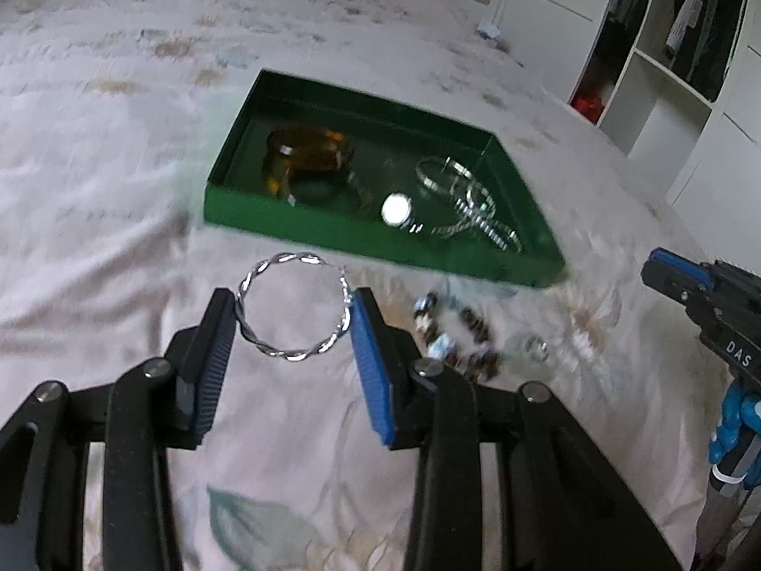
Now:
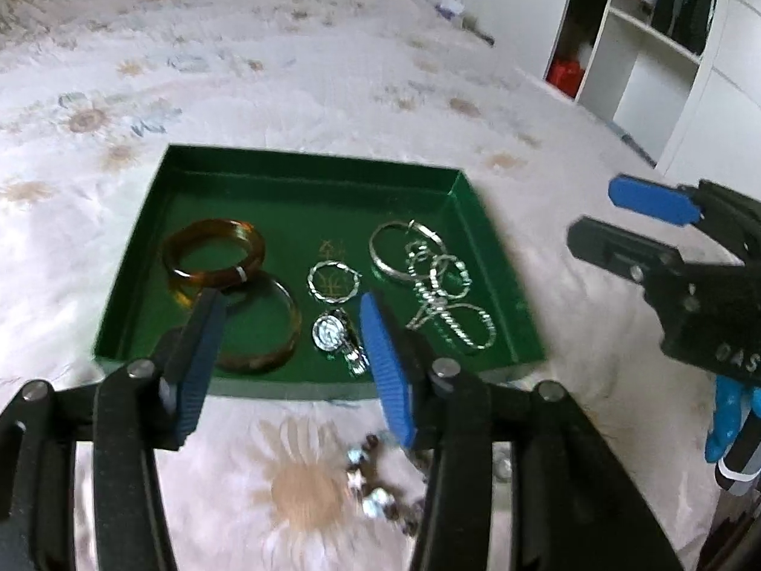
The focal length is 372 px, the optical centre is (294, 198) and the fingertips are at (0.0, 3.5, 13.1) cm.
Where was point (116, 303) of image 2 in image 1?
[221, 163]
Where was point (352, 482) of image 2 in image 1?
[420, 325]
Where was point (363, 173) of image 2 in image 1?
[416, 121]
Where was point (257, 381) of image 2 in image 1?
[338, 236]
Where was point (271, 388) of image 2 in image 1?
[349, 244]
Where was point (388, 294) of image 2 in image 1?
[431, 207]
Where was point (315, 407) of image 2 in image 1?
[386, 264]
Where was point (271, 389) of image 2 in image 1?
[349, 245]
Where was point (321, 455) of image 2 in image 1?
[392, 300]
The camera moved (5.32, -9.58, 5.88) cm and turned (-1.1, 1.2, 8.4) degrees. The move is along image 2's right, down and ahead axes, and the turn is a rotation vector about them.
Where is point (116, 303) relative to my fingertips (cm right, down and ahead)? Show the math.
Match in image 1: (221, 163)
Lens distortion: too large to triangulate
Depth: about 21.4 cm
Right of the camera: about -11.5 cm
Down from the camera: about 6.7 cm
Offset = (right, down, depth) - fingertips = (-11.5, 6.7, 21.4) - (0.0, 3.5, 13.1) = (-11.5, 3.2, 8.3) cm
Between the fingers? no
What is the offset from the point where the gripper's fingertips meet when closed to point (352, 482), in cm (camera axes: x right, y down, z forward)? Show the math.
Match in image 1: (420, 325)
Lens distortion: too large to triangulate
Depth: about 16.2 cm
Right of the camera: about 3.3 cm
Down from the camera: about 15.9 cm
Offset = (right, down, depth) - fingertips = (3.3, 15.9, 16.2) - (0.0, 3.5, 13.1) = (3.3, 12.4, 3.1) cm
Between the fingers? no
